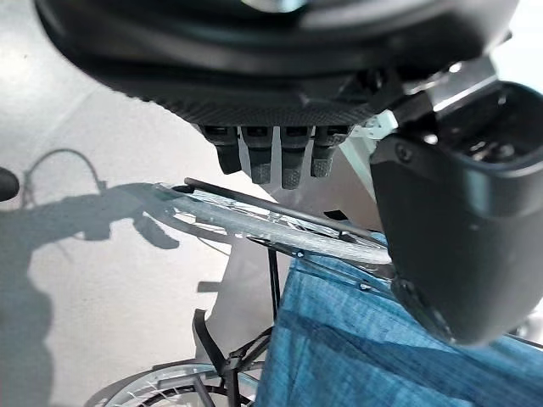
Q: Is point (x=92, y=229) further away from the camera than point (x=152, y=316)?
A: No
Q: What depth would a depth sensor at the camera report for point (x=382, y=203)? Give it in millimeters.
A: 69 millimetres
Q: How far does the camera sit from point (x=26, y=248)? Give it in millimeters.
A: 496 millimetres
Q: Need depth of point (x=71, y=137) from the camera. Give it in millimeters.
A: 511 millimetres
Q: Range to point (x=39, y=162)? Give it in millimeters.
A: 486 millimetres
